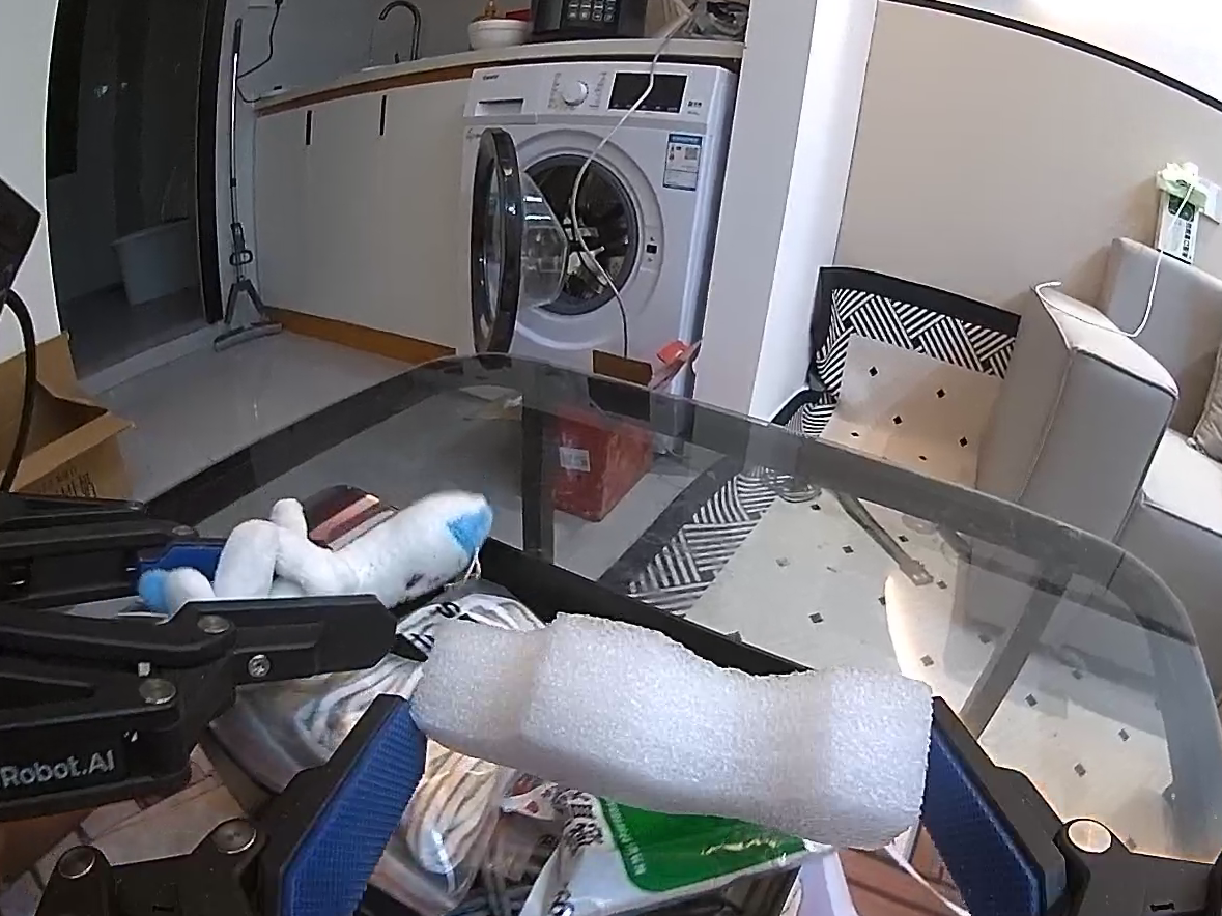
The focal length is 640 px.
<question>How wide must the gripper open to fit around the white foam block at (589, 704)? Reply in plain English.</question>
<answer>Roughly 26 millimetres.</answer>
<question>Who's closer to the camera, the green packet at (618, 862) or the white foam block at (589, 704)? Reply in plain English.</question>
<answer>The white foam block, I think.</answer>
